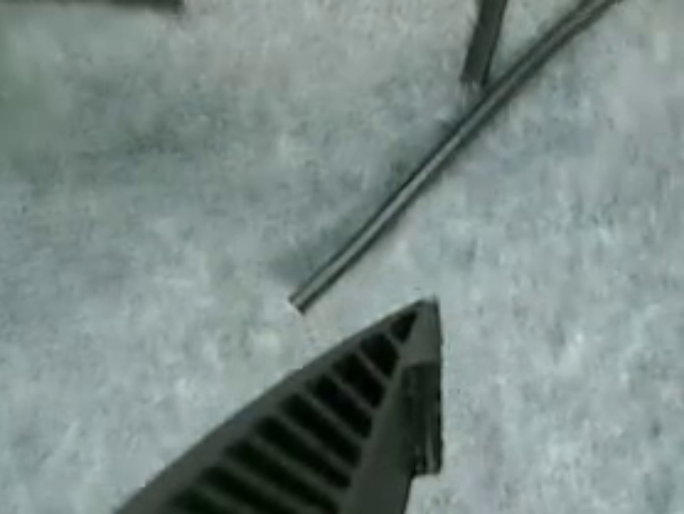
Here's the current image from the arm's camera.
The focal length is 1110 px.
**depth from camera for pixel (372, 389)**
11.8cm.

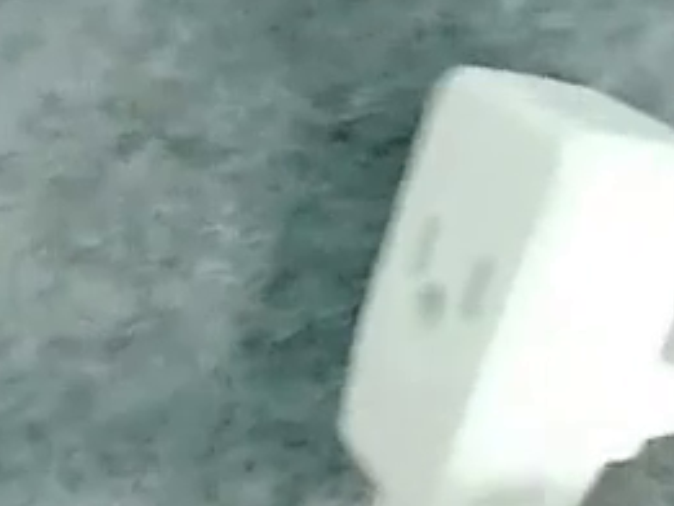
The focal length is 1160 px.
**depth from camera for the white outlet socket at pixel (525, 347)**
12.4cm.

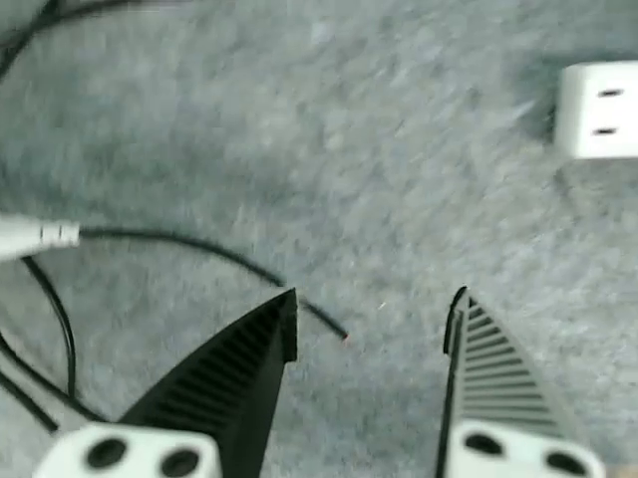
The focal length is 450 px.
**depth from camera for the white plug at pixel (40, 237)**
18.6cm.

